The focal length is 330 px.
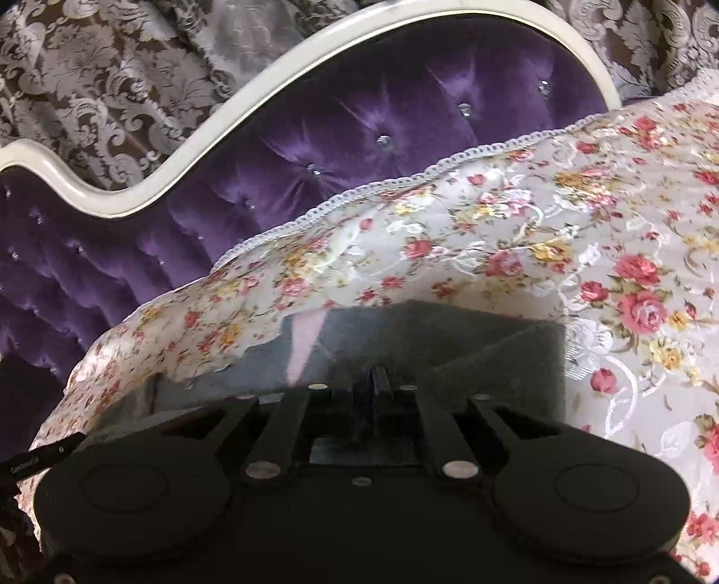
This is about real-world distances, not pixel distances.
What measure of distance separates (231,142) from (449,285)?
0.325 metres

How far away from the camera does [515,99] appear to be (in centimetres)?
29.5

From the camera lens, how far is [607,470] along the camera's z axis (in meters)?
0.046

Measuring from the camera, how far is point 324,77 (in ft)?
1.021

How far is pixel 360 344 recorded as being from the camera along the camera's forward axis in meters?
0.181

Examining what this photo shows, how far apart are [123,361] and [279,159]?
1.084ft

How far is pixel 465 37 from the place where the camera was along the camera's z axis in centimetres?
26.9

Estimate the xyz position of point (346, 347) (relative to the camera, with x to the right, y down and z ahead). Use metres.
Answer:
(-0.009, 0.029, 0.185)

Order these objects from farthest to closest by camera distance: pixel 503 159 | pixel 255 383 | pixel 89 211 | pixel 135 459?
pixel 89 211, pixel 503 159, pixel 255 383, pixel 135 459

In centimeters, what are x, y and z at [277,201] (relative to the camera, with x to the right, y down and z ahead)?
(-10.2, -11.3, 38.3)

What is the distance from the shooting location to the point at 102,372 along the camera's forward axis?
1.240ft

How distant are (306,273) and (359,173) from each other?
14.6 cm

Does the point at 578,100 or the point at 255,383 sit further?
the point at 578,100

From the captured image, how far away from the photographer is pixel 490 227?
22.3 cm

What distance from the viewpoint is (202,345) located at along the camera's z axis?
0.287 meters

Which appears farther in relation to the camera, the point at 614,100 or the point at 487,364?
the point at 614,100

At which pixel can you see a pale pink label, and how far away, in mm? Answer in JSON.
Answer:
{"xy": [305, 341], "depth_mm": 205}

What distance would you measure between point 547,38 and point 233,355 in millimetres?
469

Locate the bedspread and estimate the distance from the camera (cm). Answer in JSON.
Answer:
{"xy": [539, 215], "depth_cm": 20.4}
